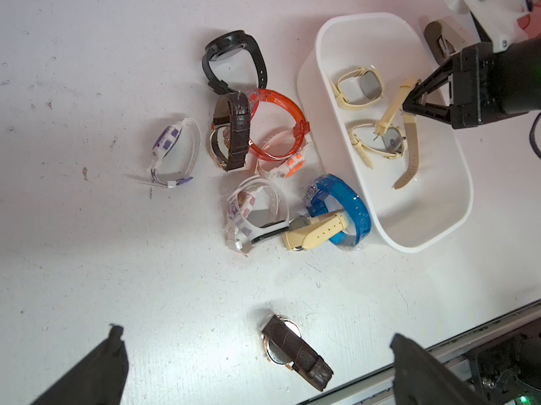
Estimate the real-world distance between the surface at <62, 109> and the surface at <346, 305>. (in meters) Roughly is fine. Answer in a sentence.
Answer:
My estimate is 0.34 m.
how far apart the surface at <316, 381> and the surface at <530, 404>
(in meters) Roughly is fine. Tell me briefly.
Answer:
Best guess: 0.40 m.
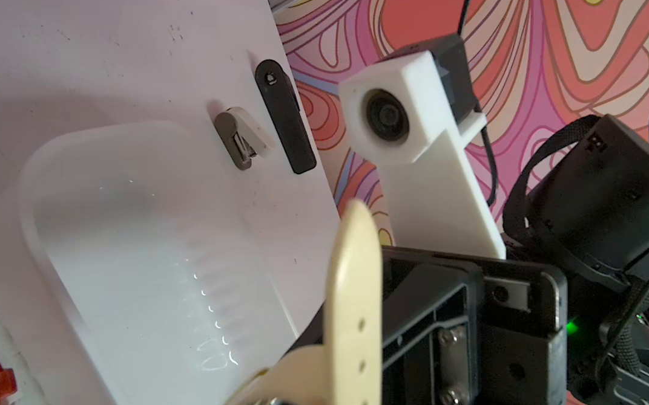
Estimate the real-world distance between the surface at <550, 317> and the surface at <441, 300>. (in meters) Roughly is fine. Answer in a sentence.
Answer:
My estimate is 0.04 m.
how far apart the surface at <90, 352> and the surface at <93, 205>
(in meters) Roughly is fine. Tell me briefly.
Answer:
Best guess: 0.12 m.
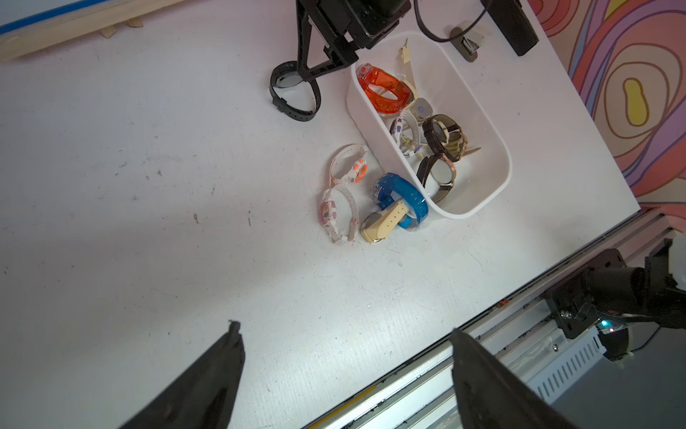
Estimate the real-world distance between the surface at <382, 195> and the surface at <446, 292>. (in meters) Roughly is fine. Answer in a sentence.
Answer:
My estimate is 0.16 m.
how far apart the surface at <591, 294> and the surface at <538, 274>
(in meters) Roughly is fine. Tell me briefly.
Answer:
Best guess: 0.08 m.
